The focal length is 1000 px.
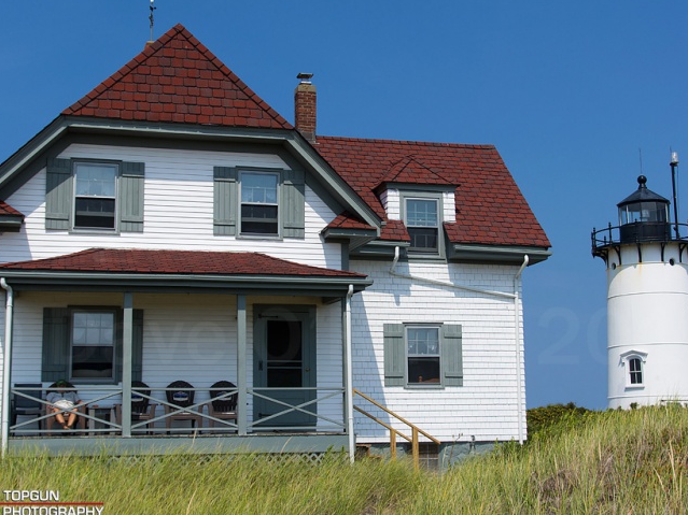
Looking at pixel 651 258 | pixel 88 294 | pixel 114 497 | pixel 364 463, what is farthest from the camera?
pixel 651 258

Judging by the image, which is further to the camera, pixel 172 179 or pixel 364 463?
pixel 172 179

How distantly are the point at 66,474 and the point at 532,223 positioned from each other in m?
11.9

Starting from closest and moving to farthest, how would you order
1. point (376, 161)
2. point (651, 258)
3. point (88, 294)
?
point (88, 294), point (376, 161), point (651, 258)

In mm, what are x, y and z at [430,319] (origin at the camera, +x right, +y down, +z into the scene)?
(1728, 1253, 20029)

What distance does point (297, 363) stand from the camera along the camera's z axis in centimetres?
1868

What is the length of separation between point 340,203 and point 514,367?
16.4 feet

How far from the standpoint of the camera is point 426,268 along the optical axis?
66.5ft

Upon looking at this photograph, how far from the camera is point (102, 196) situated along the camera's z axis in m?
18.0

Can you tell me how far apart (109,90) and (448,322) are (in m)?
7.96

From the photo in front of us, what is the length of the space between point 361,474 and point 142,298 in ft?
20.2

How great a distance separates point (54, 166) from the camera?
17792mm

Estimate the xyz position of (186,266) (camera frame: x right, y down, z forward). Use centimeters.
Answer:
(-263, 14, 1671)

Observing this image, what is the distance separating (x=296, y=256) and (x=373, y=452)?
4.01 meters

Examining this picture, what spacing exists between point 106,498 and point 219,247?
7192 mm

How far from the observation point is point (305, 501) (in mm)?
12305

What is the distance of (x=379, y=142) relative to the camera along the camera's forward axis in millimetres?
22399

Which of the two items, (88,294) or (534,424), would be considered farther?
(534,424)

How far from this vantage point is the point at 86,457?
15197 millimetres

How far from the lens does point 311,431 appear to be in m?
17.5

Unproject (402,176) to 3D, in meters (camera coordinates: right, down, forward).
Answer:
(1.21, -1.68, 20.71)

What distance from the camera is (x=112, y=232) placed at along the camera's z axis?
1793 cm

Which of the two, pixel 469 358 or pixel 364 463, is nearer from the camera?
pixel 364 463
